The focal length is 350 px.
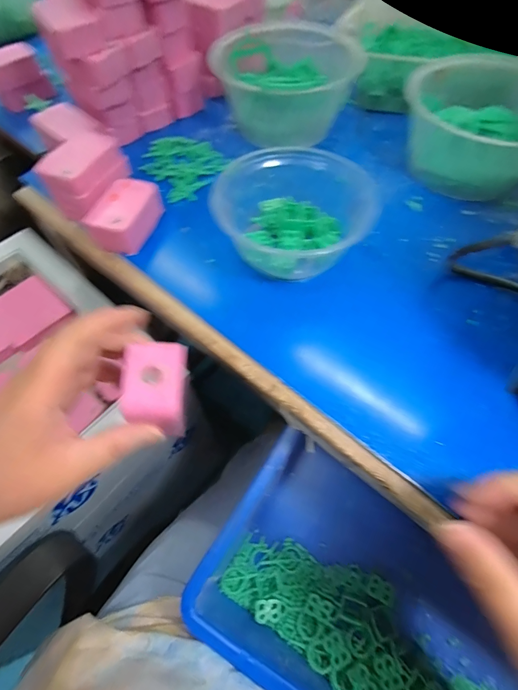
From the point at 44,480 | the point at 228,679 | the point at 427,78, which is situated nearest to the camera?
the point at 44,480

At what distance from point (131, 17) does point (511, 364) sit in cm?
48.9

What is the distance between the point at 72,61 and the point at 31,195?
0.139 meters

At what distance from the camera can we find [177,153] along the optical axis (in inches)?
16.50

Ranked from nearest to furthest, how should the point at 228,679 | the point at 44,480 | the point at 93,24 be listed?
the point at 44,480
the point at 228,679
the point at 93,24

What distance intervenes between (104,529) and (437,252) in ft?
1.997

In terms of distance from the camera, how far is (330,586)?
0.331 meters

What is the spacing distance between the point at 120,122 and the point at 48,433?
387 mm

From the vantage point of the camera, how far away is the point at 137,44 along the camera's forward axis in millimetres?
363

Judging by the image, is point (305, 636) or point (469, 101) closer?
point (305, 636)

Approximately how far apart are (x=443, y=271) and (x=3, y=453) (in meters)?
0.363

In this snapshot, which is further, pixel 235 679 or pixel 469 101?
pixel 469 101

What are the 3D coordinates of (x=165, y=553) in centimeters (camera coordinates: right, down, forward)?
(-11.0, 24.5, 40.7)

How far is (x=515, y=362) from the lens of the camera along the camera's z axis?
0.909 ft

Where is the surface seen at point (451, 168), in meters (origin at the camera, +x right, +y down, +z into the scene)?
(0.201, -0.185, 0.361)

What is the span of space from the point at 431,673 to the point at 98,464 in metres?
0.332

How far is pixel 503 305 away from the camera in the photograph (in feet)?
1.006

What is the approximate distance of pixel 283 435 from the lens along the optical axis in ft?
1.044

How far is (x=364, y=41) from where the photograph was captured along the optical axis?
0.432 meters

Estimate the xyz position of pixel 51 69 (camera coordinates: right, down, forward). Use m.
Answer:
(-0.286, -0.380, 0.476)

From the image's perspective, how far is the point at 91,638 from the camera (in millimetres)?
290

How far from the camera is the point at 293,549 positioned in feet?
1.135

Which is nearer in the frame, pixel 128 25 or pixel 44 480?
pixel 44 480
